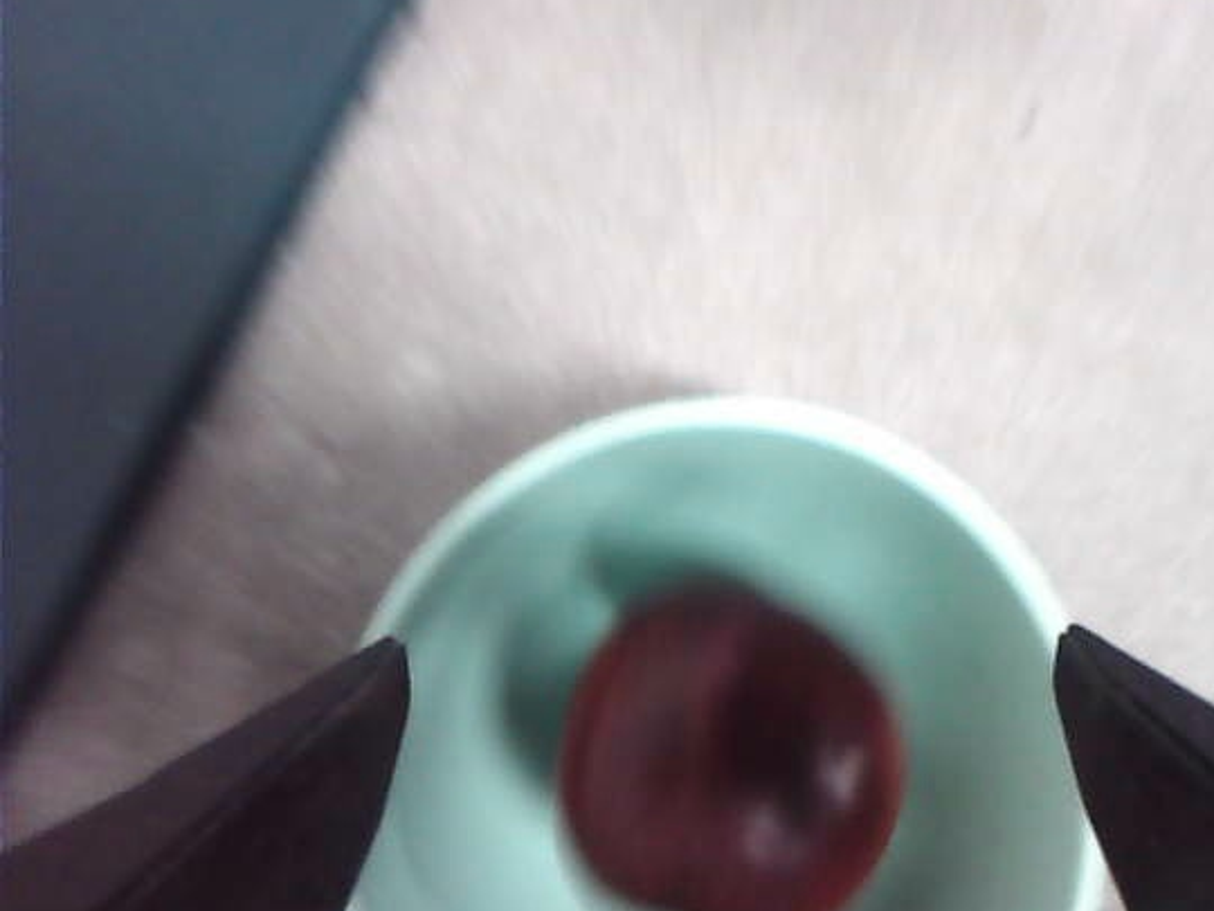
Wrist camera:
Can you tell whether the plum is broader than 12cm? Reply YES or NO.
Answer:
NO.
